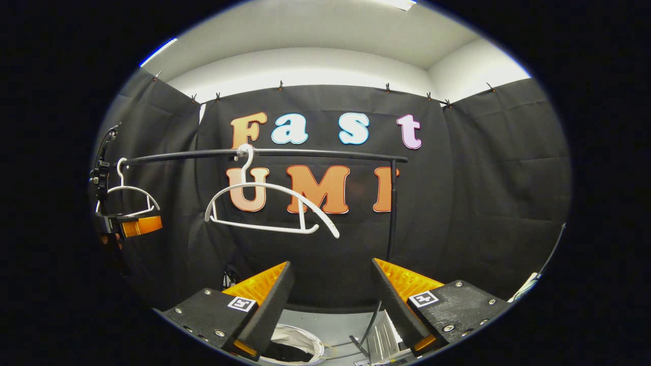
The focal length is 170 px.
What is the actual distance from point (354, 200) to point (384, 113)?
738 millimetres

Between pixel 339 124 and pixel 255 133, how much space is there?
590 millimetres

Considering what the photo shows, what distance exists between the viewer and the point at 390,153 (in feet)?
3.303

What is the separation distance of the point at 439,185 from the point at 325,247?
977mm

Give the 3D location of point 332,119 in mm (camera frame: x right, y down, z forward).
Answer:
(41, -515, 1019)

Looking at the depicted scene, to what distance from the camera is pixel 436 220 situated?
1.023 m

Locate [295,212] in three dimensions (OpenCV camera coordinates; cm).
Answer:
(-19.8, 18.8, 101.3)

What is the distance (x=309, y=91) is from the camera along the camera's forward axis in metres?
1.031

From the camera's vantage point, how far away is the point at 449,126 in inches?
39.73

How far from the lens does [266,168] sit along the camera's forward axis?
1.008m

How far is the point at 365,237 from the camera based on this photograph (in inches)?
40.54

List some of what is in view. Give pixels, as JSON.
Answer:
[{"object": "metal bracket", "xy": [379, 338]}, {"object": "hamper", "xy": [300, 345]}]

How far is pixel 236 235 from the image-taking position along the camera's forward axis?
42.43 inches

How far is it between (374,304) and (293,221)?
3.897 feet

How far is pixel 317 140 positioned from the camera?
102.4 cm
